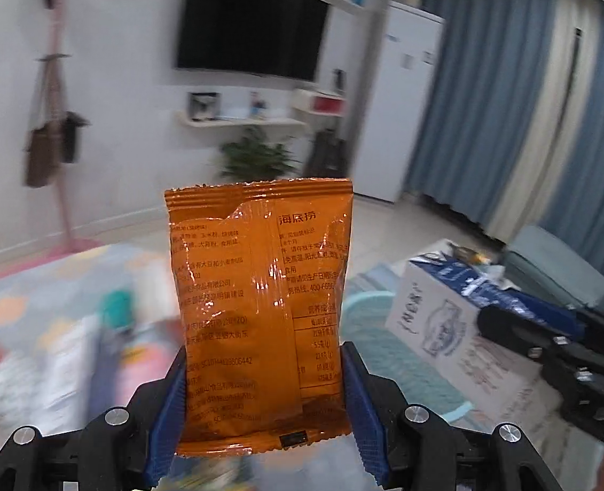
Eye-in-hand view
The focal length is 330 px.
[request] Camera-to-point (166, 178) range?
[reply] 1.808 metres
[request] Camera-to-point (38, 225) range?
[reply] 1.322 metres
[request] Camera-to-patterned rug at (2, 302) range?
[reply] 0.257 metres
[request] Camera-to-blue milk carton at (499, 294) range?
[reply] 0.153 metres
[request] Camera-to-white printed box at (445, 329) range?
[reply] 0.153 metres
